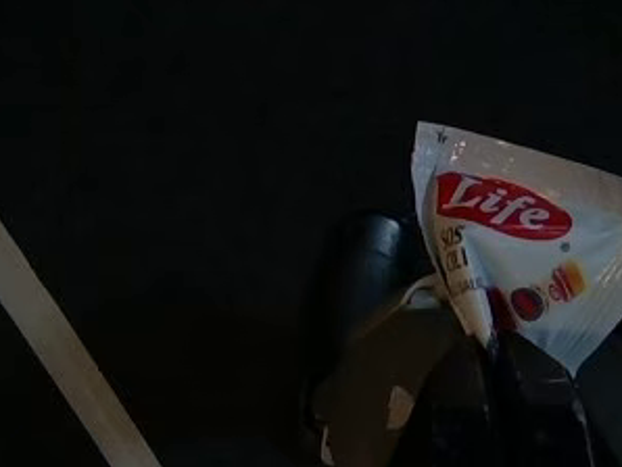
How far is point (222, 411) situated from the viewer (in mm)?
585

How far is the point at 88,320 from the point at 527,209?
49.1 centimetres

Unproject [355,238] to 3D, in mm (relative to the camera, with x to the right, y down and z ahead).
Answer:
(31, 4, 578)

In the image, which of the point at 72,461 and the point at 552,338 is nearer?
the point at 552,338

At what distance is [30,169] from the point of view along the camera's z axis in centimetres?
57.8

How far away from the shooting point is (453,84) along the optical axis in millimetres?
569

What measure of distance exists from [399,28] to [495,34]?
65mm

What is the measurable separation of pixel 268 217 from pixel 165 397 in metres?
0.139

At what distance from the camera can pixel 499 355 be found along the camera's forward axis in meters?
0.100

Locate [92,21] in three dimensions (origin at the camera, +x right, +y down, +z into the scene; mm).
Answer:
(-136, -134, 569)

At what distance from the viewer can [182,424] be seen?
587 mm

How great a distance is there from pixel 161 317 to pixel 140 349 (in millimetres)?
25

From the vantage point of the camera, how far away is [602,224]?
13.0cm

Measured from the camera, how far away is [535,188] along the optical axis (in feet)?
0.439

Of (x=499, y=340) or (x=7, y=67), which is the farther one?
(x=7, y=67)

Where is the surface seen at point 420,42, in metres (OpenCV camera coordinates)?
(0.074, -0.128, 0.568)

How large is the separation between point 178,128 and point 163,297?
0.112 metres

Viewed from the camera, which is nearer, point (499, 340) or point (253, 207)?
point (499, 340)

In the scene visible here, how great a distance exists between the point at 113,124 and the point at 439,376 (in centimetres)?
51.0

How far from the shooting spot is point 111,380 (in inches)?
23.08

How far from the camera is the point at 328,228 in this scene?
0.578 metres
